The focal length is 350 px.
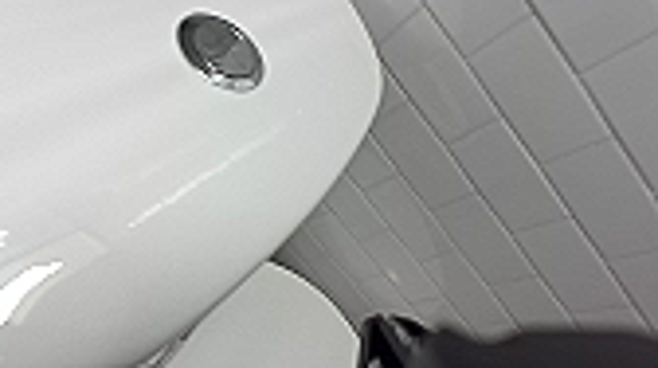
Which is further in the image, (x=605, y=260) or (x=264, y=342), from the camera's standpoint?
(x=264, y=342)

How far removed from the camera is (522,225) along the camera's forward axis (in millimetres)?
470

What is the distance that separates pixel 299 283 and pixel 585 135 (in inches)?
18.87

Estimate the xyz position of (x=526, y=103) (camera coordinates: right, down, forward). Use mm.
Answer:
(220, -97, 378)

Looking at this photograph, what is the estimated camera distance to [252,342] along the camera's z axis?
1.826 ft

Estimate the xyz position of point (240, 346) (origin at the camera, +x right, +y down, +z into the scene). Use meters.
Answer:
(-0.129, 0.238, 0.543)

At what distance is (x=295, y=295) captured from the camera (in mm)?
631

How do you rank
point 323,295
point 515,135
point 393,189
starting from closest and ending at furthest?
1. point 515,135
2. point 393,189
3. point 323,295

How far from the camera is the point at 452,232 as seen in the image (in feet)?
1.732

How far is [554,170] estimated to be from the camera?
1.360 feet

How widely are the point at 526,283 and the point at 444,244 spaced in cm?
12.5

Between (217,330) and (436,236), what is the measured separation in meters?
0.366

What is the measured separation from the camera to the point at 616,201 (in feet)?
1.307

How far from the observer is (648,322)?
447 mm

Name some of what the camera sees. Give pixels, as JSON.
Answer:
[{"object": "flush button", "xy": [221, 48]}]

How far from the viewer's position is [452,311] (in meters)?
0.593

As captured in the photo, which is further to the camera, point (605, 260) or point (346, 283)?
point (346, 283)

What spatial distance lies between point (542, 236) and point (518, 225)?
0.032 m
